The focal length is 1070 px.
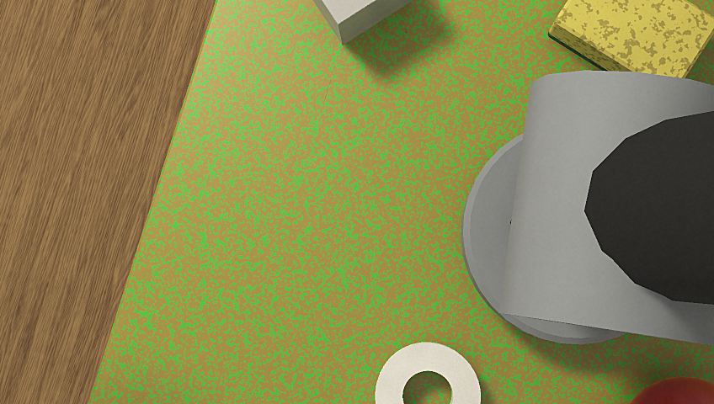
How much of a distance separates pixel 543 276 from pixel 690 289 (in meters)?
0.074

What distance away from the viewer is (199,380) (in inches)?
27.63

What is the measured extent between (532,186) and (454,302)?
208 mm

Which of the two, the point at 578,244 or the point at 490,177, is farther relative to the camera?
the point at 490,177

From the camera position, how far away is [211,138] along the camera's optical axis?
0.716 m

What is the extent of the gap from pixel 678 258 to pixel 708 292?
1.9 centimetres

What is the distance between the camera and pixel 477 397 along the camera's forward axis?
67.5 cm

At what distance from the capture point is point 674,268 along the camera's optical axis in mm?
433

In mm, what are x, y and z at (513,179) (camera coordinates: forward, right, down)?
(671, 98, -14)

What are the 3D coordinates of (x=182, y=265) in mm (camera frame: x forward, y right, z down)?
(709, -116, 42)

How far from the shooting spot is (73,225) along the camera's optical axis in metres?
1.508

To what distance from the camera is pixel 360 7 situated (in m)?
0.665

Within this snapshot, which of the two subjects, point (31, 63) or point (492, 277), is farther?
point (31, 63)

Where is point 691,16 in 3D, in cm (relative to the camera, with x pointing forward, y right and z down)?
(67.4, 21.1, -11.7)

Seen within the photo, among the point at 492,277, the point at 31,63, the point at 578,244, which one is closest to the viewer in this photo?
the point at 578,244

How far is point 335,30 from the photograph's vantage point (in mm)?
702

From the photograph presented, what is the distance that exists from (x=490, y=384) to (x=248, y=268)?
175 millimetres

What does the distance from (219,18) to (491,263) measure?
0.247 metres

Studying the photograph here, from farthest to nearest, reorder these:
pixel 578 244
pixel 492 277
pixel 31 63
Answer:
pixel 31 63 > pixel 492 277 > pixel 578 244

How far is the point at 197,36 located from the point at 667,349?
0.995m

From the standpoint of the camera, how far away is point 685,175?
415mm

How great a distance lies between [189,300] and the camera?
27.83 inches
